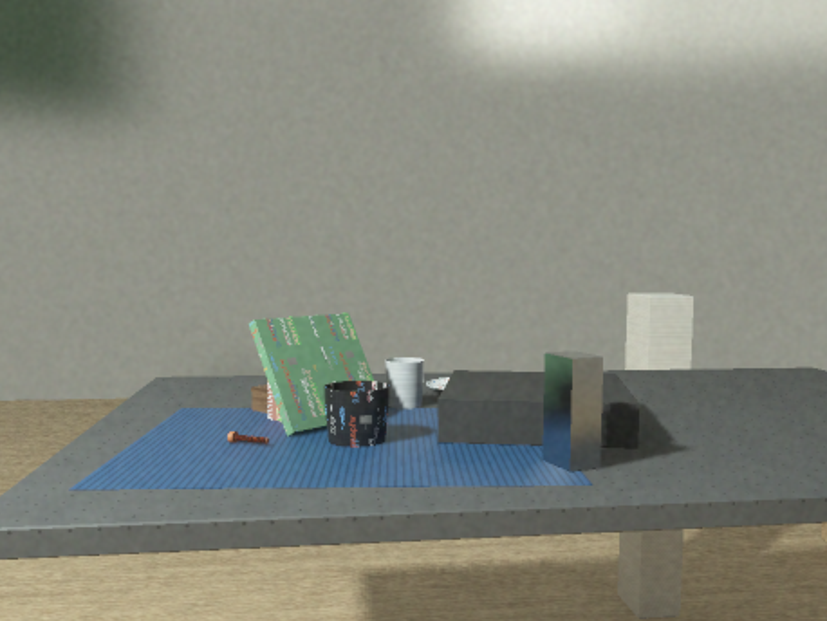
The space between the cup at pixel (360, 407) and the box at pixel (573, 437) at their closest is 206 mm.
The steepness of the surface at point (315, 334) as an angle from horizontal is 61°.
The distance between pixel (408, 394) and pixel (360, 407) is 265 mm.
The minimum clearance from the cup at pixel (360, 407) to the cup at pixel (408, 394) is 179 mm.
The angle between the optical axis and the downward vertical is 86°.
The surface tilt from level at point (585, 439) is 90°.
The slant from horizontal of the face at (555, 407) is 90°.
